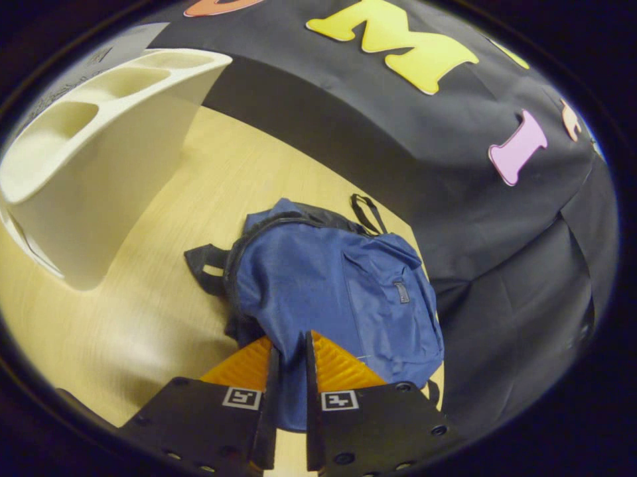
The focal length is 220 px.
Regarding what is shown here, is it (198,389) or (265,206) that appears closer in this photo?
(198,389)

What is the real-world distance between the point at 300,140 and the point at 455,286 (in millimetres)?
819

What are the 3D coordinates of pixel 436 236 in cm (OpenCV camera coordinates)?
(42.2, -1.7, 70.0)

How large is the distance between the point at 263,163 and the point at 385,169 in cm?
32.1

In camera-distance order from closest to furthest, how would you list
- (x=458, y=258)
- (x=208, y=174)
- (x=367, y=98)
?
(x=208, y=174), (x=367, y=98), (x=458, y=258)

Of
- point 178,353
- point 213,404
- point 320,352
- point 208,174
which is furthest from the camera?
point 208,174

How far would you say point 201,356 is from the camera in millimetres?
150

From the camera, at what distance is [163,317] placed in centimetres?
15.2

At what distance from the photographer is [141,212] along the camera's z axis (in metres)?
0.189

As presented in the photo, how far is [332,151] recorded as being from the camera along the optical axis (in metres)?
0.532

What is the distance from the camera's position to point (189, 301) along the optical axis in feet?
0.585

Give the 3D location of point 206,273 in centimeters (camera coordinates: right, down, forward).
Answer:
(-10.8, 3.7, 19.1)

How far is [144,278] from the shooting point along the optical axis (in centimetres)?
16.1

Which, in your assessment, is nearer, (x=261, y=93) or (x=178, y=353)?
(x=178, y=353)

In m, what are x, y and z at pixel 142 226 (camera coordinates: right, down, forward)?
(-0.195, -0.021, 0.188)

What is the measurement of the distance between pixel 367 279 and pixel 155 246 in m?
0.272

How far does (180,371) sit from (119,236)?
0.534ft

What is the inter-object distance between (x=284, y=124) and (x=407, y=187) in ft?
1.246

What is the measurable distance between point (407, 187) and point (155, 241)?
0.605 m

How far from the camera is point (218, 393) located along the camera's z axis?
55 millimetres

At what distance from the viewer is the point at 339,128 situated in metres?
0.472

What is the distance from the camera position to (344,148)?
51.7 centimetres

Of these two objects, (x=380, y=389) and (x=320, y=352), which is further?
(x=320, y=352)
